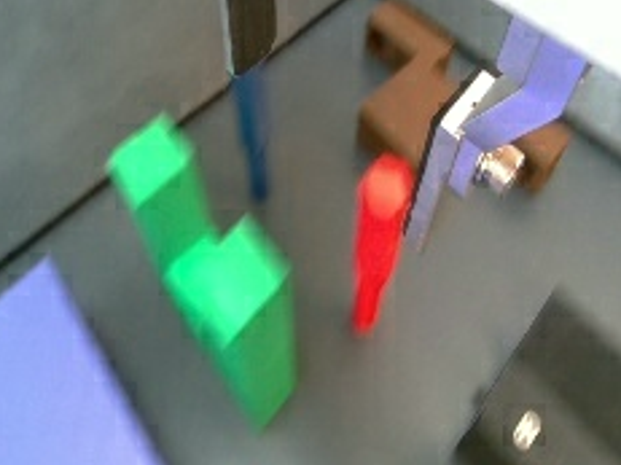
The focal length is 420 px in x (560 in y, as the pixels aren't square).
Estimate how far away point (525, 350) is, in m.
0.248
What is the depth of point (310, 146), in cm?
34.6
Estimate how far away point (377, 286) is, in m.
0.233
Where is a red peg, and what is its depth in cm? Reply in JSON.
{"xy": [385, 192], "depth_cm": 19.4}
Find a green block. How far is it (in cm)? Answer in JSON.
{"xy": [157, 176], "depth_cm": 20.1}
